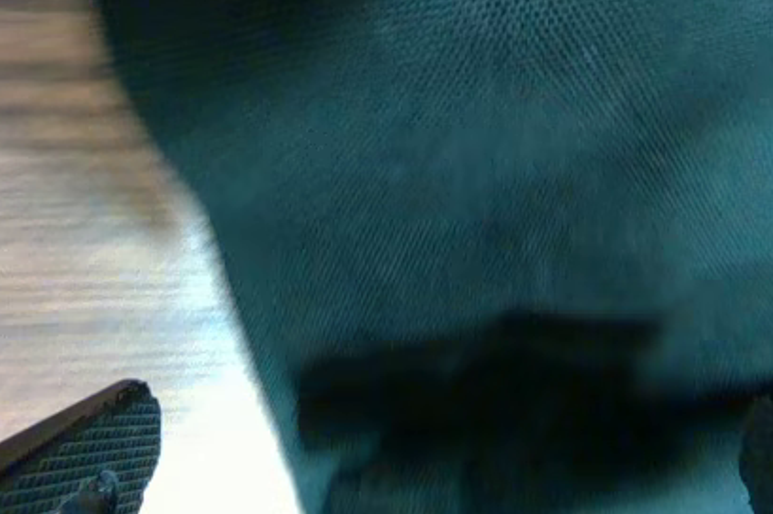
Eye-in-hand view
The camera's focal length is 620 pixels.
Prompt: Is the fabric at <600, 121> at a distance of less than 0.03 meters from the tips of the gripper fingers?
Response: No

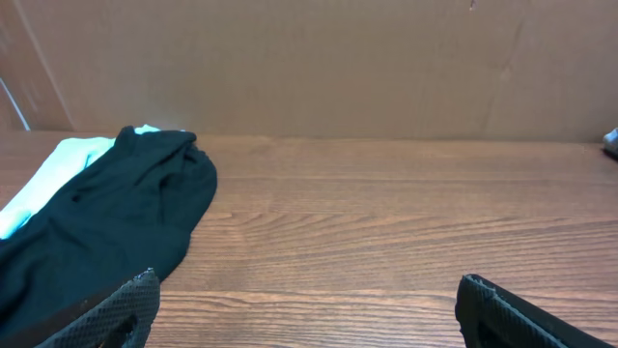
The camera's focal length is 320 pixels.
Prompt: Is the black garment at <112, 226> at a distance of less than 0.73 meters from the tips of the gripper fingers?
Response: Yes

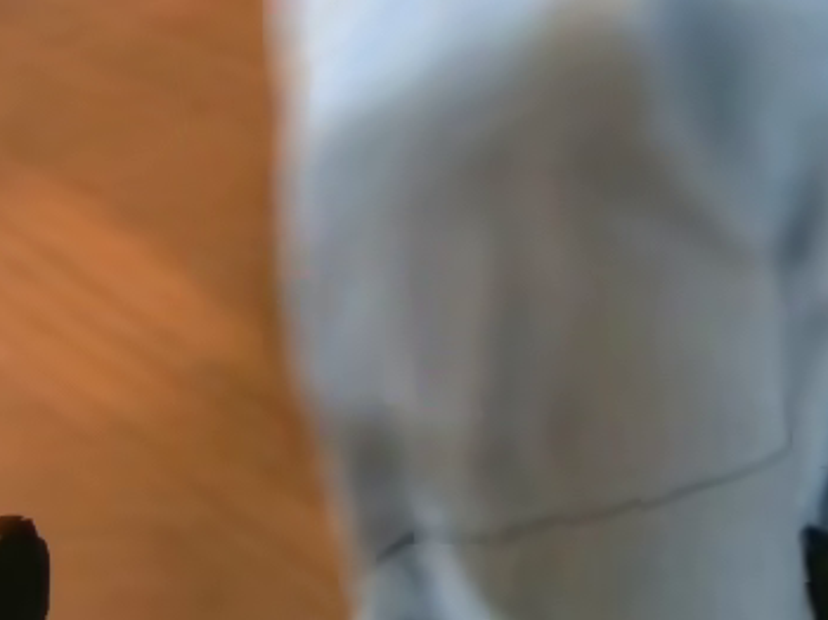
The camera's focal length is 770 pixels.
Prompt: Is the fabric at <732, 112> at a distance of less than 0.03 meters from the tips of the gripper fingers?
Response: No

